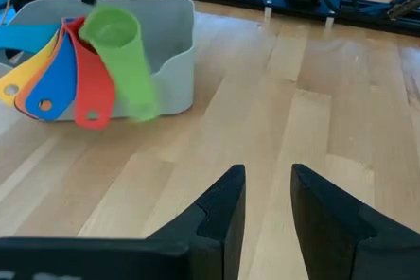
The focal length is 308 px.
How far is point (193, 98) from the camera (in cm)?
37.3
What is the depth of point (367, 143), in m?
0.330
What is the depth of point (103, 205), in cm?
26.6
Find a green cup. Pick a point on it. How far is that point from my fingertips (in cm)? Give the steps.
Where the fingertips would meet: at (266, 176), depth ≈ 11.0 cm
Green cup: at (123, 54), depth ≈ 28.5 cm
Forward = object depth - fingertip depth = 28.5 - 11.0 = 17.5 cm
Right of the fingertips ≈ -11.7 cm
Down from the fingertips ≈ -8.3 cm
Distance = √(forward² + right² + down²) = √(17.5² + (-11.7)² + (-8.3)²) = 22.6 cm
